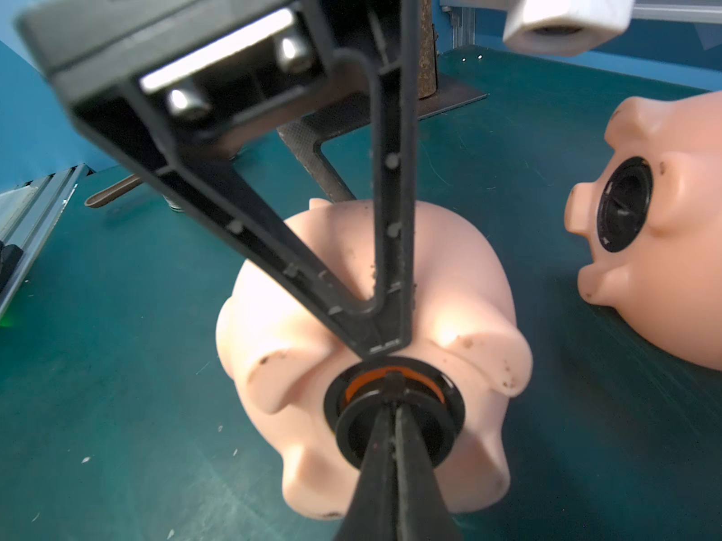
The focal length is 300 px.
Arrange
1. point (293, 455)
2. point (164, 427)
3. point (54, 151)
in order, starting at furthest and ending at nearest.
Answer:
point (54, 151) > point (164, 427) > point (293, 455)

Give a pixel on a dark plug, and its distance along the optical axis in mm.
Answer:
[622, 206], 142 mm

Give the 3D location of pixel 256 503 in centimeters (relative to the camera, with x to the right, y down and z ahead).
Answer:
(-4.7, 9.9, 15.0)

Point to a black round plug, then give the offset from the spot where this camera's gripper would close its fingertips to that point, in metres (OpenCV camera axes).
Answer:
(354, 435), offset (-0.011, 0.001, -0.003)

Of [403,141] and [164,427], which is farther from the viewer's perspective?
[164,427]

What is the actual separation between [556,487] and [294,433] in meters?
0.112

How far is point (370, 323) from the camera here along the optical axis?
0.276ft

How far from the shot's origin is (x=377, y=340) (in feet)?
0.281

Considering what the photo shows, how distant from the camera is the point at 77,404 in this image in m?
0.209

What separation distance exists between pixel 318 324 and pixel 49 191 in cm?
57.0

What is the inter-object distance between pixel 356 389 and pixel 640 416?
14.0cm

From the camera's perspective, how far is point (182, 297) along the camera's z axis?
255mm

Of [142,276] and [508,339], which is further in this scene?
[142,276]

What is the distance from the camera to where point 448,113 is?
39.4 cm

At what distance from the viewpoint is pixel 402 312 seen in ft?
0.265

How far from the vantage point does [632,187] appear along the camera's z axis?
0.445 ft

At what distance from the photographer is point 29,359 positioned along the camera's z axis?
0.245m

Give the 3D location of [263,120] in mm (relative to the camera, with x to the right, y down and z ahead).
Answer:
(-19, -28, 60)

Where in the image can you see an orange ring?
[362,379]

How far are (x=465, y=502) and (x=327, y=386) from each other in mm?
63
